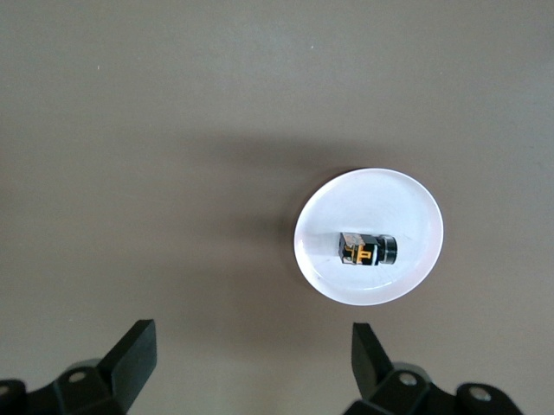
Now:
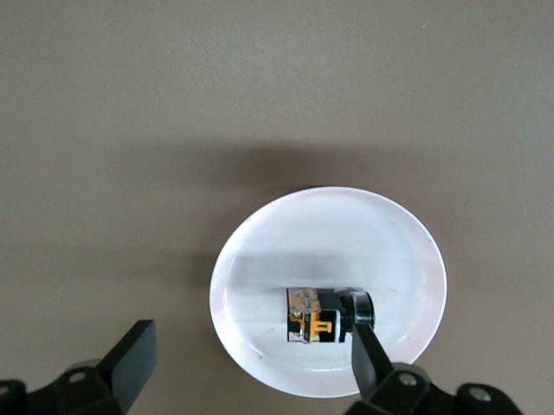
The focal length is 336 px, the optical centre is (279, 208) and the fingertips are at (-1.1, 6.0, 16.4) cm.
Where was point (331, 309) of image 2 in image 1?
[371, 243]
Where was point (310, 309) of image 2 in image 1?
[358, 243]
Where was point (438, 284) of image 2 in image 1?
[437, 235]
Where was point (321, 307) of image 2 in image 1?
[364, 242]
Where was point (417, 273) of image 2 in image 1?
[425, 228]
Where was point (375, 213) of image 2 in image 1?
[401, 187]
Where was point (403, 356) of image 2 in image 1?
[412, 281]
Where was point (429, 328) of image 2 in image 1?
[429, 264]
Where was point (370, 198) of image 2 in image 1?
[399, 176]
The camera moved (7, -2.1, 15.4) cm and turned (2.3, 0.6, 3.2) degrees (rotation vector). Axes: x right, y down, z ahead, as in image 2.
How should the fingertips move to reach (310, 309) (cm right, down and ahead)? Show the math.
In image 1: (358, 243)
Lens distortion: small
Corrected for the turn = (358, 243) rotated by (-2.3, -0.6, -3.2) degrees = (357, 252)
Disparity in y = 252 - 309 = -57 px
Pixels from centre = 252 - 208 = 44 px
Depth = (focal length * move down - pixels from centre * move ahead) / disparity = (336 * (-2.1) - 44 * 15.4) / (-57) = (-705.6 - 677.6) / (-57) = -1383.2 / (-57) = 24.3 cm
Right of the camera = (x - centre x) * depth / focal length = (310 - 279) * 24.3 / 336 = 2.2 cm
Down from the camera = (y - centre y) * depth / focal length = (309 - 208) * 24.3 / 336 = 7.3 cm
From the fingertips = (right, down, depth) - fingertips = (2.2, 7.3, 24.3) - (-1.1, 6.0, 16.4) = (3.3, 1.3, 7.9) cm
Between the fingers? no
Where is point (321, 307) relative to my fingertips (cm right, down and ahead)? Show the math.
In image 1: (364, 242)
Lens distortion: small
Corrected for the turn = (364, 242) rotated by (-2.3, -0.6, -3.2) degrees = (363, 251)
Disparity in y = 251 - 307 = -56 px
Pixels from centre = 251 - 208 = 43 px
Depth = (focal length * move down - pixels from centre * move ahead) / disparity = (336 * (-2.1) - 43 * 15.4) / (-56) = (-705.6 - 662.2) / (-56) = -1367.8 / (-56) = 24.4 cm
Right of the camera = (x - centre x) * depth / focal length = (321 - 279) * 24.4 / 336 = 3.0 cm
Down from the camera = (y - centre y) * depth / focal length = (307 - 208) * 24.4 / 336 = 7.2 cm
From the fingertips = (right, down, depth) - fingertips = (3.0, 7.2, 24.4) - (-1.1, 6.0, 16.4) = (4.1, 1.2, 8.0) cm
Between the fingers? no
